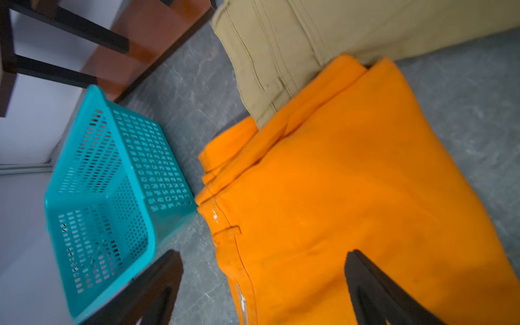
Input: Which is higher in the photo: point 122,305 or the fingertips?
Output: the fingertips
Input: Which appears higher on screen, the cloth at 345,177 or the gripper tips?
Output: the cloth at 345,177
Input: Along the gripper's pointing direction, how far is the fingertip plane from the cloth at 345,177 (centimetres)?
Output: 8.7 centimetres
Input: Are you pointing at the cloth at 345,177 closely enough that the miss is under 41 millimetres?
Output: nope
